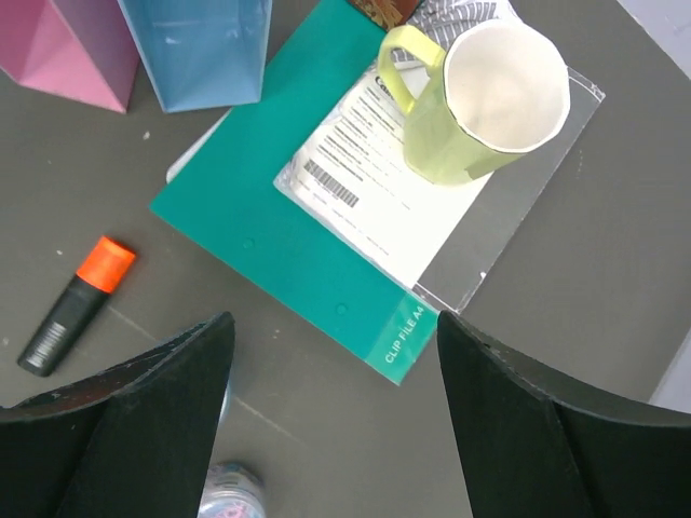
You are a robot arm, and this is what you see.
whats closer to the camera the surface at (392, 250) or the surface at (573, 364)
the surface at (392, 250)

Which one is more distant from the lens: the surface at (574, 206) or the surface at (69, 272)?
the surface at (574, 206)

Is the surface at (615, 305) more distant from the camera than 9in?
yes

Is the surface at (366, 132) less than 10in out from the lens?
no

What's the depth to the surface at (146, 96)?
12.6in

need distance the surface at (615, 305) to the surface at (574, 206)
4.2in

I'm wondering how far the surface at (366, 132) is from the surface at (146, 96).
6.8in

